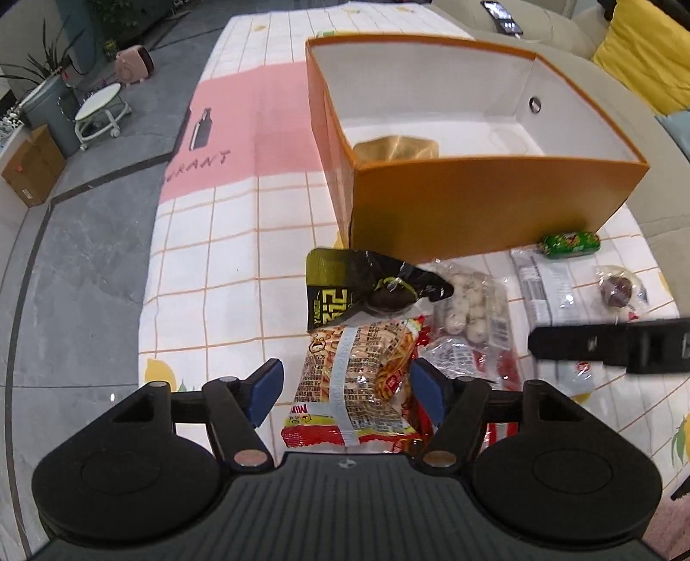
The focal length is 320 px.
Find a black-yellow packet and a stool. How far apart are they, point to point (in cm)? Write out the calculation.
Black-yellow packet: at (340, 284), depth: about 19.4 cm
Stool: at (101, 108), depth: about 87.5 cm
Offset across the image: about 125.2 cm
Depth offset = 87.5 - 19.4 = 68.1 cm
Total distance = sqrt(offset across the image^2 + depth offset^2) = sqrt(125.2^2 + 68.1^2) = 142.5 cm
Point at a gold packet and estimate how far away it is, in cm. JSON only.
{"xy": [397, 149], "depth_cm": 28.4}
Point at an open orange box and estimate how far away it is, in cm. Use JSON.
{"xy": [482, 202], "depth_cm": 19.6}
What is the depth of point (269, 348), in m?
0.23
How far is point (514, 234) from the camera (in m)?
0.24
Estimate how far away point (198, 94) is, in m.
0.40
